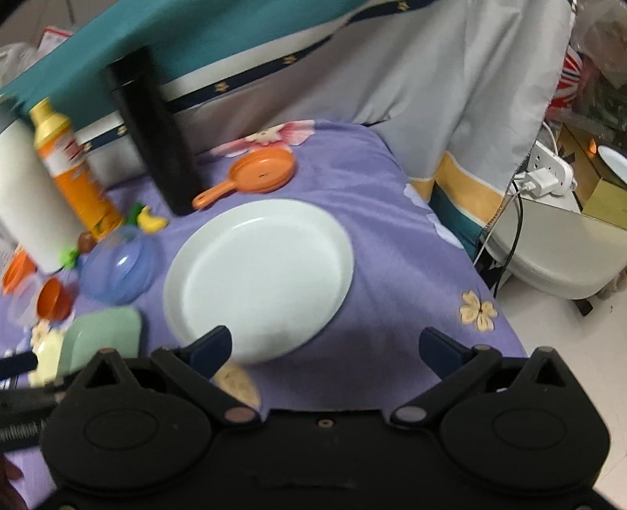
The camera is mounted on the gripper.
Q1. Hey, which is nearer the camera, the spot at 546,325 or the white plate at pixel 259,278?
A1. It looks like the white plate at pixel 259,278 is nearer.

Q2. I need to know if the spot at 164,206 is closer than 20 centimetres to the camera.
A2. no

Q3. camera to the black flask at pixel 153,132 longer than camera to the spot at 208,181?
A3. no

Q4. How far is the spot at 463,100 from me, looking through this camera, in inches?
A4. It's about 13.5 inches away.

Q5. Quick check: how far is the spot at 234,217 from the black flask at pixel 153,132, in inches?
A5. Around 5.7 inches, point to point.

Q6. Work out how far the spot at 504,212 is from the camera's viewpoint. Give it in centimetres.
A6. The camera is 34.7 centimetres from the spot at 504,212.

